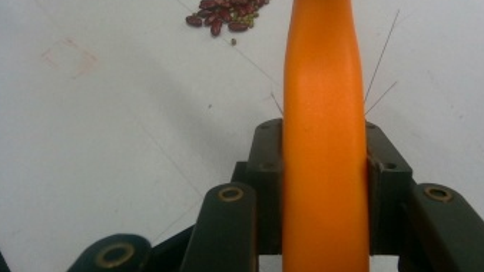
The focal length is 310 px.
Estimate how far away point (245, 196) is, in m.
0.070
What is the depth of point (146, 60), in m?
0.248
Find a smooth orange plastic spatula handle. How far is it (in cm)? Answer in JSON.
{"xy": [324, 244], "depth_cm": 7.5}
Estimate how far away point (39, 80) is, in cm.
24.2
